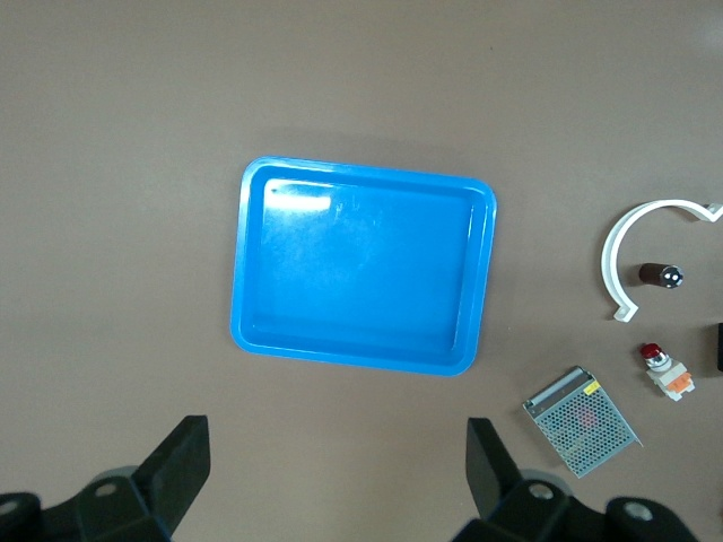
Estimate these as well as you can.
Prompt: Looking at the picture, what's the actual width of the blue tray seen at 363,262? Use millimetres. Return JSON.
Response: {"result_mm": 333}

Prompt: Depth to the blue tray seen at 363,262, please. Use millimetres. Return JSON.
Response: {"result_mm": 606}

